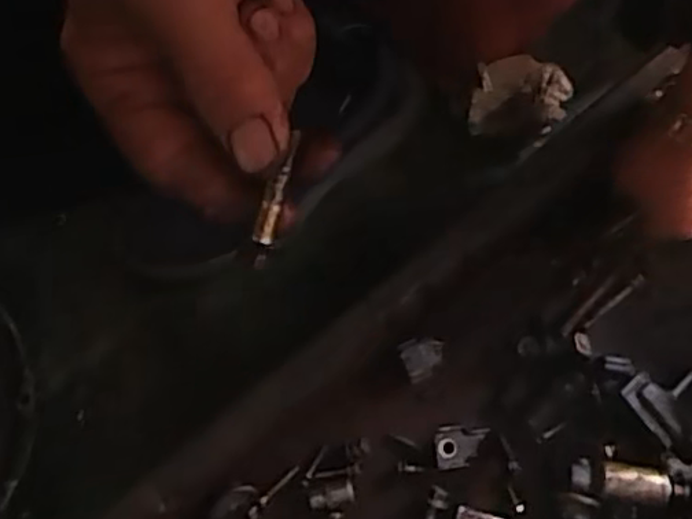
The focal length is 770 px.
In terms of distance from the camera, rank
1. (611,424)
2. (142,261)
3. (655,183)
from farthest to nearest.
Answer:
1. (142,261)
2. (611,424)
3. (655,183)

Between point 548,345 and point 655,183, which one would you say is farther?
point 548,345

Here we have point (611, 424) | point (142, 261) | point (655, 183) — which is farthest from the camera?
point (142, 261)

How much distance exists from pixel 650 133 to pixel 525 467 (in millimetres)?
253

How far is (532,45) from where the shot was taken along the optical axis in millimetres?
629

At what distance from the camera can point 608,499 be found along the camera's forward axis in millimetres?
541

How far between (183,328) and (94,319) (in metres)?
0.075

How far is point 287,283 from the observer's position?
0.618m

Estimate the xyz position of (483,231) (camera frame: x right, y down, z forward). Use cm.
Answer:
(9.2, -2.0, 50.1)

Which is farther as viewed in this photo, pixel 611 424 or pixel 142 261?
pixel 142 261

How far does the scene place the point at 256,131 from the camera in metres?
0.223

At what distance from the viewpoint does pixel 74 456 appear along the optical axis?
0.621 m

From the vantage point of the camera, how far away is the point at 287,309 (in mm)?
612

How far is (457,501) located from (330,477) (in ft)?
0.297

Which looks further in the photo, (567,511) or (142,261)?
(142,261)

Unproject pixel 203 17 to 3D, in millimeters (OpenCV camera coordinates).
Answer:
(-39, -68, 212)

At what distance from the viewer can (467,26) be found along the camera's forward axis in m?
0.530

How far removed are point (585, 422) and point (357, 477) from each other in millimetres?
166

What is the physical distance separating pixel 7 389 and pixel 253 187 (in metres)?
0.432

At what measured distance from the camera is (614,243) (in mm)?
573

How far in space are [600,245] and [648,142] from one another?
10.5 cm

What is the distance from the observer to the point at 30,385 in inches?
23.50

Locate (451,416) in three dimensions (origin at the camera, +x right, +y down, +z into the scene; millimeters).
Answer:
(79, 110, 579)
